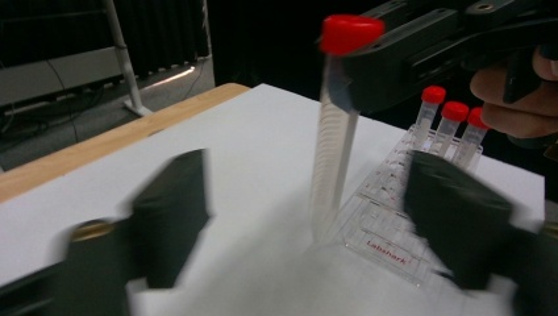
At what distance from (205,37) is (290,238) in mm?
2562

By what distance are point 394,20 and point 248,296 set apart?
229 millimetres

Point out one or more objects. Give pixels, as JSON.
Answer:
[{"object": "tube", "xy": [336, 132]}, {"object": "clear plastic rack", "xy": [395, 223]}]

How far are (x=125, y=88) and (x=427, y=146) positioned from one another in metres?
2.196

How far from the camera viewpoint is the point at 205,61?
101.26 inches

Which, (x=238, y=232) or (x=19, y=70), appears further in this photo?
(x=19, y=70)

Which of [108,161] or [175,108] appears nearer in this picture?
[108,161]

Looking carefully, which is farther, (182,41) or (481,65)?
(182,41)

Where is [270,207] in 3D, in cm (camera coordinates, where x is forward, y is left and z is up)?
(33.0, 1.0, -5.6)

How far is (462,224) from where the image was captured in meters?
0.065

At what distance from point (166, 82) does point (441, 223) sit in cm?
236.2

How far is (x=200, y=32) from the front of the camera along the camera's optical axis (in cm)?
243.2

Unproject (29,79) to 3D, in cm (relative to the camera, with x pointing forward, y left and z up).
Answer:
(135.3, 119.1, 37.6)

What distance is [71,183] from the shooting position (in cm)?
34.8

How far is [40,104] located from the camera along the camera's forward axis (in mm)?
1774

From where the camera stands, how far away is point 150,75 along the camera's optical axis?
7.342ft

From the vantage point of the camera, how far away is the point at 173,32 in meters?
2.230

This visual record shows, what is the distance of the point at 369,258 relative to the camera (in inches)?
10.94
